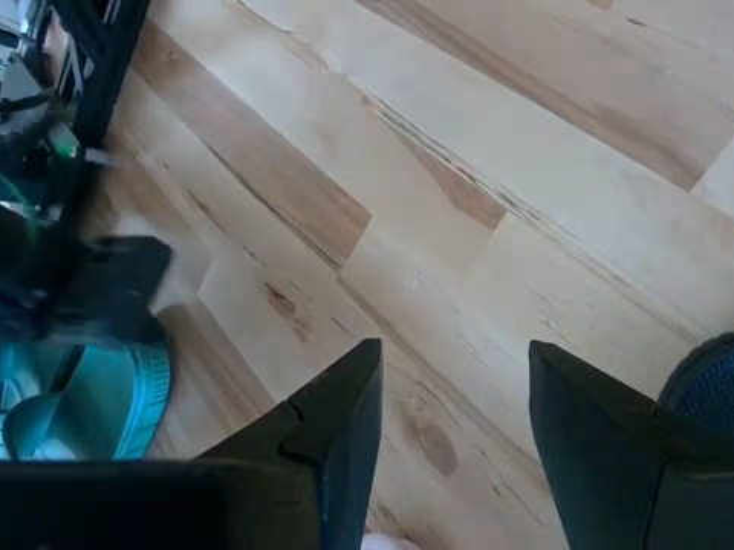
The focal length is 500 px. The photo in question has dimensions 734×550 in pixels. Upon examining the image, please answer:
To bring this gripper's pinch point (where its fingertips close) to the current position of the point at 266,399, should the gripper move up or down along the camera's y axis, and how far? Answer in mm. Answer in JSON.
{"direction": "down", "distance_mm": 59}

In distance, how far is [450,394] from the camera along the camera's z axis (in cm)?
23.4

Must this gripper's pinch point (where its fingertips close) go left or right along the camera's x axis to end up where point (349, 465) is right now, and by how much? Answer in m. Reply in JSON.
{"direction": "left", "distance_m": 0.024}

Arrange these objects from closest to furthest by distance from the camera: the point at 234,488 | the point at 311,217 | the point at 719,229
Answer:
the point at 234,488 → the point at 719,229 → the point at 311,217

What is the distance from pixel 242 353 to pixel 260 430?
28.1 centimetres

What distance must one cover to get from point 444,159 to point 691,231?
0.377ft

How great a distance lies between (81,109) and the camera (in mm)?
455

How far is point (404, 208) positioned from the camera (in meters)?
0.255

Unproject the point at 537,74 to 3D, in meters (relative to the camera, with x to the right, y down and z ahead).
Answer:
(0.075, -0.088, 0.211)

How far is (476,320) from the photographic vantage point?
0.741 ft

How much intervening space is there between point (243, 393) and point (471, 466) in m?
0.169

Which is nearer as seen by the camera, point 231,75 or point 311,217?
point 311,217

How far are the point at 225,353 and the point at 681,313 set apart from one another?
278mm

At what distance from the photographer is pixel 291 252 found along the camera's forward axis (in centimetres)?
30.9

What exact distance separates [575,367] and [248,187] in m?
0.287

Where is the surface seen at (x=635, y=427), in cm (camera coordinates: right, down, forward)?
(3.7, 2.1, 6.4)

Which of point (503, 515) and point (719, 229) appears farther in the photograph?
point (503, 515)

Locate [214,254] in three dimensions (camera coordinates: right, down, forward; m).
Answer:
(-0.105, -0.014, 0.360)

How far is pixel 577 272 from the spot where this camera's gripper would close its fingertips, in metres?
0.112

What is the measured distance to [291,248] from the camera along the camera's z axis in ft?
1.015

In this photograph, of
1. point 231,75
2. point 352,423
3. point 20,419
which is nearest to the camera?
point 352,423

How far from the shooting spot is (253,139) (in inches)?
13.29

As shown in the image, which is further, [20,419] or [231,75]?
[20,419]

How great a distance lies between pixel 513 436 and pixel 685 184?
12.5cm

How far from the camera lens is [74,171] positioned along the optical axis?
0.465 meters

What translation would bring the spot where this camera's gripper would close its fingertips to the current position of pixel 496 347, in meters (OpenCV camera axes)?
(0.037, 0.013, 0.111)

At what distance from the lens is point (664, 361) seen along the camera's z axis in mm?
174
